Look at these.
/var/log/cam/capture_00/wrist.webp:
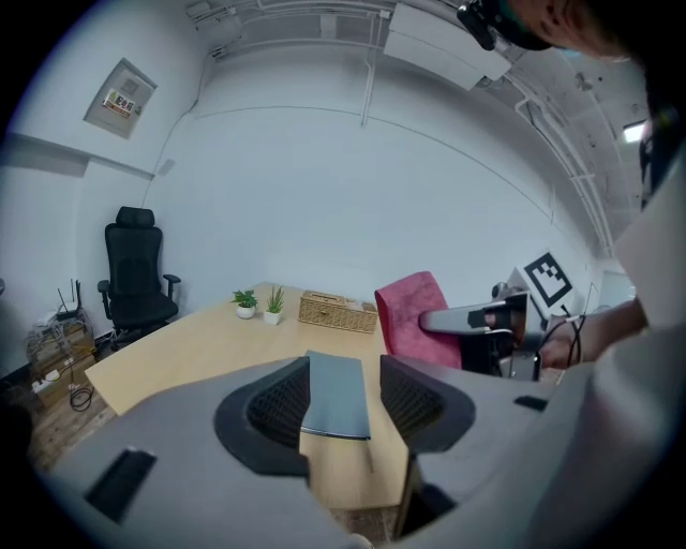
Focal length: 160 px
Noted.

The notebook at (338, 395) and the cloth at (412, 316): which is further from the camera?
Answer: the notebook
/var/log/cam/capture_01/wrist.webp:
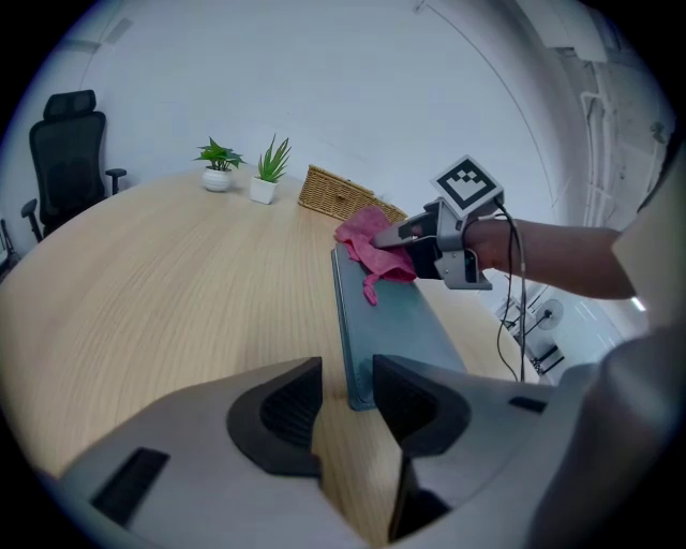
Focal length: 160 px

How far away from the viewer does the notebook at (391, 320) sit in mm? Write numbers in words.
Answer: one hundred seventy millimetres
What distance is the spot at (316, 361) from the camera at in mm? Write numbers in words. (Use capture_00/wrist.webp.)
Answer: three hundred seventy-one millimetres
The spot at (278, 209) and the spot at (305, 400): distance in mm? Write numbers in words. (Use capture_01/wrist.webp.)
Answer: three hundred twenty-nine millimetres
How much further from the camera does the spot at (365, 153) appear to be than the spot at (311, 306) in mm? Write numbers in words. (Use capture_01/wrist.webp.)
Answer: six hundred three millimetres
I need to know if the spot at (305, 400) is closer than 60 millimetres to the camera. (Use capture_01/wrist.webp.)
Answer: no
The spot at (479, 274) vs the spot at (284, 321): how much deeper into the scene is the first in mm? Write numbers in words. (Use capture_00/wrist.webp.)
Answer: five hundred eighty-six millimetres
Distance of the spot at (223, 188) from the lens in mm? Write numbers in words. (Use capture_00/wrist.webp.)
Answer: one thousand nineteen millimetres
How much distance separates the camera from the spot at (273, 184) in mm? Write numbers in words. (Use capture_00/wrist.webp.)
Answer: one thousand thirty-five millimetres
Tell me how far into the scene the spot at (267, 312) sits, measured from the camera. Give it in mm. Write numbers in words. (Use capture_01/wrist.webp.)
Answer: one hundred twenty-seven millimetres
